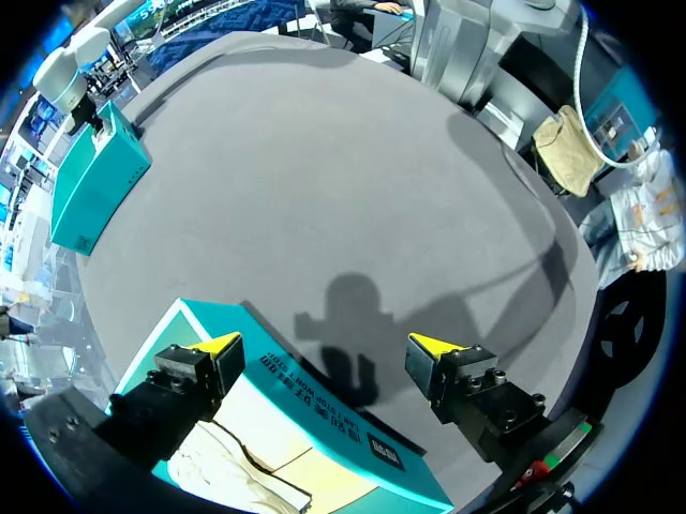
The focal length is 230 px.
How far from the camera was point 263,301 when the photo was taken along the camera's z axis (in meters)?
0.295

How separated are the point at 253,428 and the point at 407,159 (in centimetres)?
49.4

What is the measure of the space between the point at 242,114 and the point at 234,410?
546mm

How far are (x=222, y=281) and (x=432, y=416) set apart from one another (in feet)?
1.218

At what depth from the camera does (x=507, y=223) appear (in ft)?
1.060

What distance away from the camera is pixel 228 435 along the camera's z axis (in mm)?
229

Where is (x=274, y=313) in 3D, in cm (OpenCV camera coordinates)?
(-8.2, 7.6, 29.1)

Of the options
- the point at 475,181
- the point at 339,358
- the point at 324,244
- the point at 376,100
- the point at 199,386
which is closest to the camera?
the point at 199,386

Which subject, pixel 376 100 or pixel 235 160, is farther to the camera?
pixel 376 100

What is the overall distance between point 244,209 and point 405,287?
10.43 inches

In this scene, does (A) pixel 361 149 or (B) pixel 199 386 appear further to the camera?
(A) pixel 361 149

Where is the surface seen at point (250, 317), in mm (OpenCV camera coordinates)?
(-112, 80, 275)

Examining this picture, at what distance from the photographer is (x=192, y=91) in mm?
426

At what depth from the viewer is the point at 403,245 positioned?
31.3cm

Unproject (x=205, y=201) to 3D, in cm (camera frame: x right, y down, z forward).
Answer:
(-22.2, -9.3, 33.2)

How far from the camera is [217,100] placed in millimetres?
404

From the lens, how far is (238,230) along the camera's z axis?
0.319 m

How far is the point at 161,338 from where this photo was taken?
15.5 cm

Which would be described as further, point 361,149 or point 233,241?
point 361,149

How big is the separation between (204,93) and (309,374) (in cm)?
69.4

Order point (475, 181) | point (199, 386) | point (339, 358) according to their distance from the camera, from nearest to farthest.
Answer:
point (199, 386), point (339, 358), point (475, 181)

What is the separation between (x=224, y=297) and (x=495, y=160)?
1.843 ft

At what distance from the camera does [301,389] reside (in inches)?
8.08
